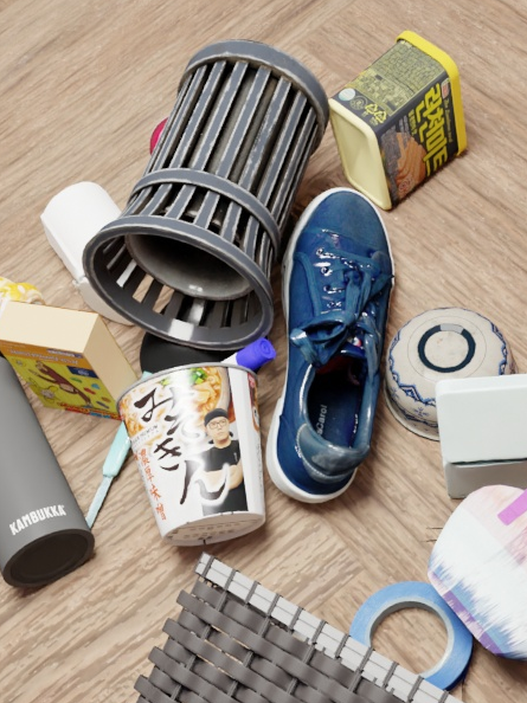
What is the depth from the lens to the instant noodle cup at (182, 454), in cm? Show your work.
Opposite edges: (192, 364), (192, 546)
Real size parallel to the image plane: about 15.2 cm
Apparent size = 546 - 364 = 182 px
Focal length: about 1090 px
Distance = focal length * real size / apparent size = 1090 * 15.2 / 182 = 91.0 cm
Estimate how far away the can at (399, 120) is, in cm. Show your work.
Opposite edges: (344, 173), (458, 68)
Real size parallel to the image plane: about 14.3 cm
Apparent size = sqrt((458 - 344)^2 + (173 - 68)^2) = 155 px
Distance = focal length * real size / apparent size = 1090 * 14.3 / 155 = 100.6 cm
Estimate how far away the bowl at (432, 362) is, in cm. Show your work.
Opposite edges: (390, 411), (492, 320)
Real size parallel to the image plane: about 11.5 cm
Apparent size = sqrt((492 - 390)^2 + (411 - 320)^2) = 137 px
Distance = focal length * real size / apparent size = 1090 * 11.5 / 137 = 91.5 cm
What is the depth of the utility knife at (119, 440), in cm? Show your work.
Opposite edges: (149, 372), (89, 528)
Real size parallel to the image plane: about 15.0 cm
Apparent size = sqrt((149 - 89)^2 + (528 - 372)^2) = 167 px
Distance = focal length * real size / apparent size = 1090 * 15.0 / 167 = 97.9 cm
